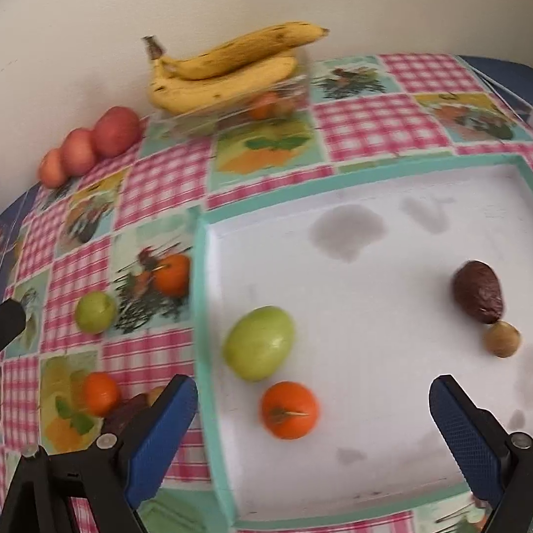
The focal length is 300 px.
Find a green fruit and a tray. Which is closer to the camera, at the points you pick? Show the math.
Green fruit: at (259, 341), depth: about 17.0 cm
Tray: at (360, 255), depth: about 21.8 cm
Compare the depths: 17.0 < 21.8
Closer to the camera: green fruit
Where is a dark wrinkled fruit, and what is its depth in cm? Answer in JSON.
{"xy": [475, 283], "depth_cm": 17.0}
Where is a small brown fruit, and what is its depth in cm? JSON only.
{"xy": [502, 339], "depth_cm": 16.1}
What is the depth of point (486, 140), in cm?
23.9
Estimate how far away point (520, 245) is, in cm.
20.0
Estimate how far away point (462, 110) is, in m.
0.269
